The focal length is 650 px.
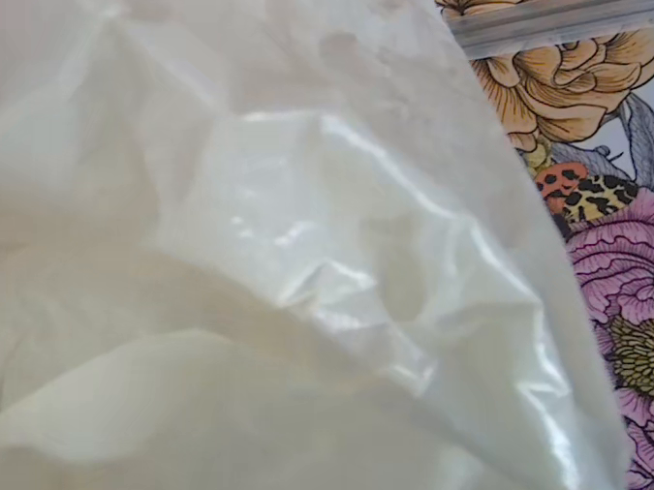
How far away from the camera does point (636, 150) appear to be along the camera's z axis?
0.904 meters

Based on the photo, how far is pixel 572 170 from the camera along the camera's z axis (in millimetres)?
915

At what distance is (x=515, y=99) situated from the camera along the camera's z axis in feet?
3.133

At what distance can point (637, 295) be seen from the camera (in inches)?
34.05

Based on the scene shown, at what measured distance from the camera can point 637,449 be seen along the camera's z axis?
827mm

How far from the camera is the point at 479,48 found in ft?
3.208

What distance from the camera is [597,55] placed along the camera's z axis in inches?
37.17
